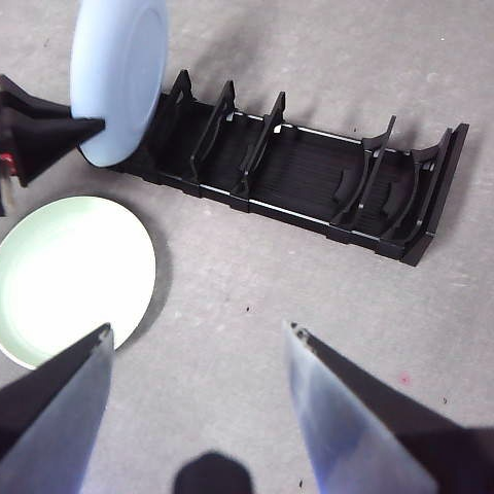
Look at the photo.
Moving straight along its axis, the tool tip reaches the level of the rack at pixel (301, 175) after forty-one centimetres.
The separation between the fingertips and the blue plate at pixel (118, 76) measures thirty-four centimetres.
To be in line with the green plate at pixel (71, 273), the fingertips should slide sixteen centimetres to the left.
To bring the tool in line with the rack, nudge it right.
From where the picture was taken, the green plate at pixel (71, 273) is about fifty-four centimetres away.
